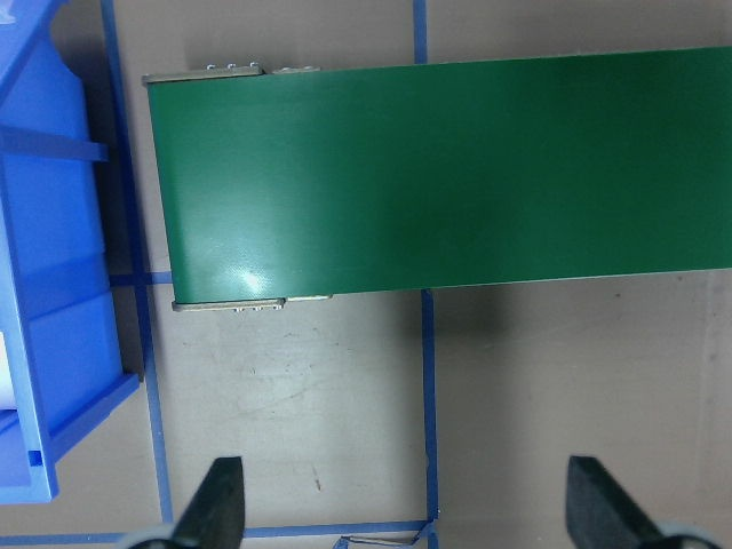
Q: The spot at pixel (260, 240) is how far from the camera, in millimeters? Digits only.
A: 368
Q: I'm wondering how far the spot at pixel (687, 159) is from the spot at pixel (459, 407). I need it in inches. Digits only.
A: 10.2
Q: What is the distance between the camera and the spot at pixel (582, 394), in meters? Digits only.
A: 0.460
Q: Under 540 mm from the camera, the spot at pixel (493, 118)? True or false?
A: true
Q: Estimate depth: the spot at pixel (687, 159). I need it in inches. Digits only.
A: 14.2
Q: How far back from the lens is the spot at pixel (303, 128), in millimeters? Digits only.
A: 356
